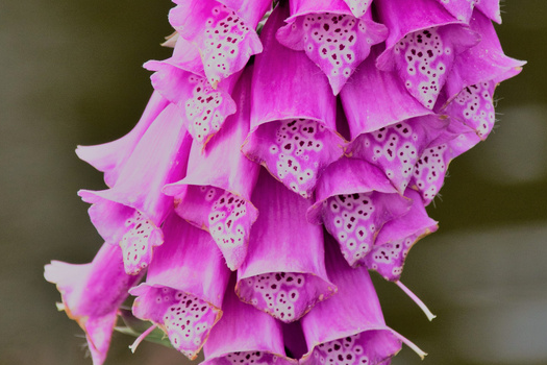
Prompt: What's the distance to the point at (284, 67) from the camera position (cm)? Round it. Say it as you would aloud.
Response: Thirty-five centimetres

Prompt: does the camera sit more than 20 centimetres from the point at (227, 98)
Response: Yes

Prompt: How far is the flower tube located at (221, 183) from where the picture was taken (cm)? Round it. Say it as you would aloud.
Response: Thirty-four centimetres

